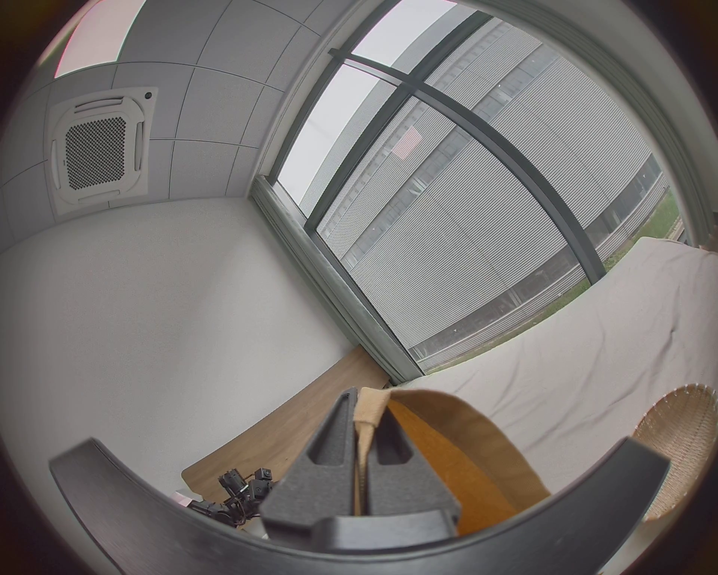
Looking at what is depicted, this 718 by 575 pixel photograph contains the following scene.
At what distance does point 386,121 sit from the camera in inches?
44.30

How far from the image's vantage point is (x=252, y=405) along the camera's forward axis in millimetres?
932

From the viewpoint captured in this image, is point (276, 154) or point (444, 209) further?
point (276, 154)

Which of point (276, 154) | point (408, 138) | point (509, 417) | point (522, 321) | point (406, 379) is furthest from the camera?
point (276, 154)

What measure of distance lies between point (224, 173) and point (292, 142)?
2.471ft

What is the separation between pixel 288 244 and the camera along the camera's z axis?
69.16 inches

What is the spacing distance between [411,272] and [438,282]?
208 millimetres

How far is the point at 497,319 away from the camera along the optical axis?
1105 mm

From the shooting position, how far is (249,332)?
1.202 metres

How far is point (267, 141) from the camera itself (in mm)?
1511

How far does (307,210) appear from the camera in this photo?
6.095ft

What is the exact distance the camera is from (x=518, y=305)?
1.004 meters

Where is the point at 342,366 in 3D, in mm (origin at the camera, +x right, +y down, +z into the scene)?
(-121, 589, 1394)

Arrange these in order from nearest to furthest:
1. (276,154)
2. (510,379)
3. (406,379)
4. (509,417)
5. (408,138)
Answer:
(509,417), (510,379), (408,138), (406,379), (276,154)

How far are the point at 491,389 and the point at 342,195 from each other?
1.687 m

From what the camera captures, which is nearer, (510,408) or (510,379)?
(510,408)

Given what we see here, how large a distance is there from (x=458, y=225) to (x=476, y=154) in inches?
18.23

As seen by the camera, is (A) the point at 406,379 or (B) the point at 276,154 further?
(B) the point at 276,154

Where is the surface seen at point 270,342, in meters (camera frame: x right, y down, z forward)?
(-0.610, 0.376, 1.242)

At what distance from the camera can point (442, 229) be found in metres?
1.184

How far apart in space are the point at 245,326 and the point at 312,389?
2.039 feet

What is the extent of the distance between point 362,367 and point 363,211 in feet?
4.103

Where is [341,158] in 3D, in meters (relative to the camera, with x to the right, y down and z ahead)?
(-0.139, -1.102, 1.456)
